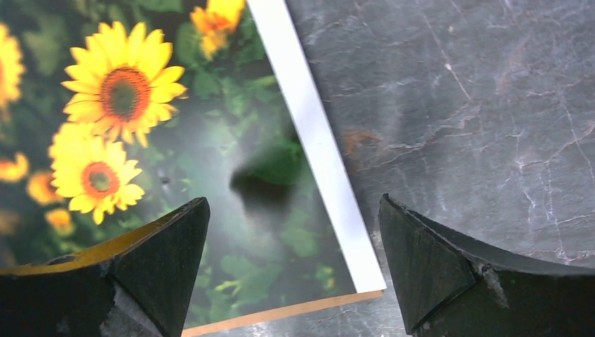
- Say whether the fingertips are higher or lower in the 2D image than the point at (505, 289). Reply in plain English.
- The fingertips are higher in the 2D image.
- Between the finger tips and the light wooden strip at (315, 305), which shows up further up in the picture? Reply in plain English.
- The finger tips are further up in the picture.
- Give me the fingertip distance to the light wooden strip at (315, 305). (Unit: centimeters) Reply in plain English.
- The straight-line distance between the gripper tips and the light wooden strip at (315, 305) is 7.4 centimeters.
